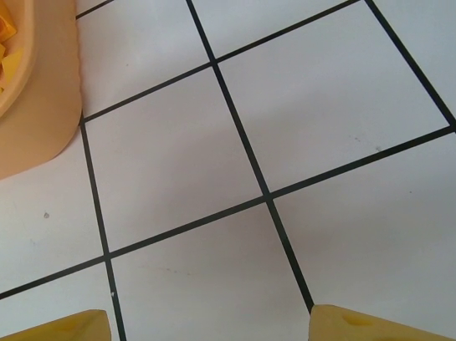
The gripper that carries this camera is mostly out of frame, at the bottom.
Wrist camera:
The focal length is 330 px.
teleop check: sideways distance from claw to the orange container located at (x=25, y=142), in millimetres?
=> left: 107 millimetres
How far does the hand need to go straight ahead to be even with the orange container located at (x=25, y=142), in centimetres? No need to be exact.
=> about 12 centimetres
